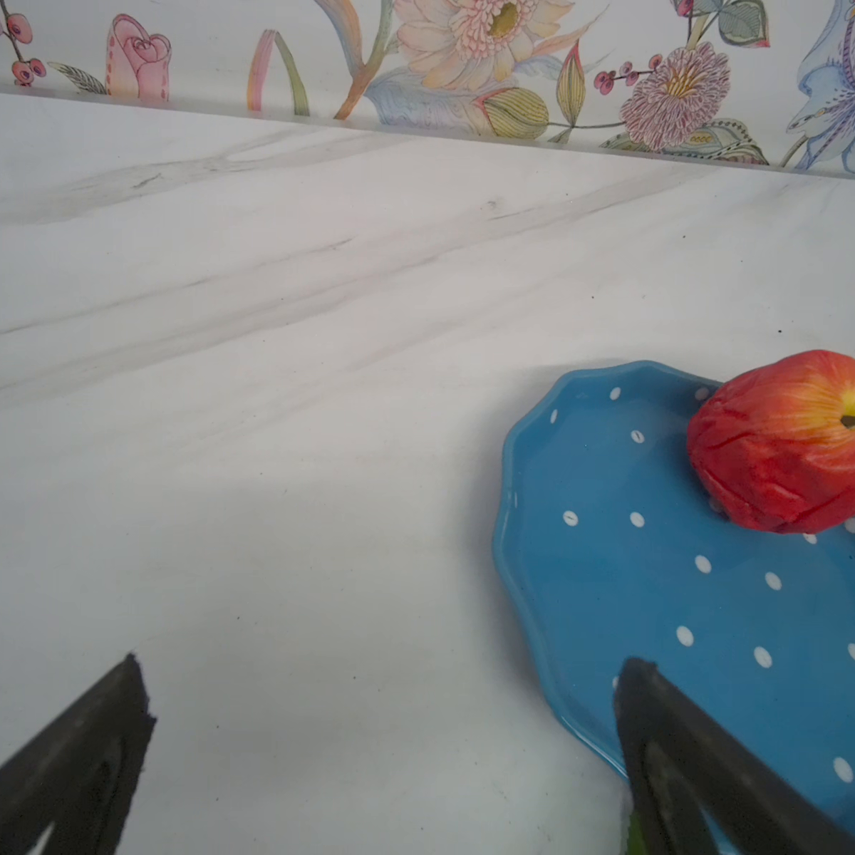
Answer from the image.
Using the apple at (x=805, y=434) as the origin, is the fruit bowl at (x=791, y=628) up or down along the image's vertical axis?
Down

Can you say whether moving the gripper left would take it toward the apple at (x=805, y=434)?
No

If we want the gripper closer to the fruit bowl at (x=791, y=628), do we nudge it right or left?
Right

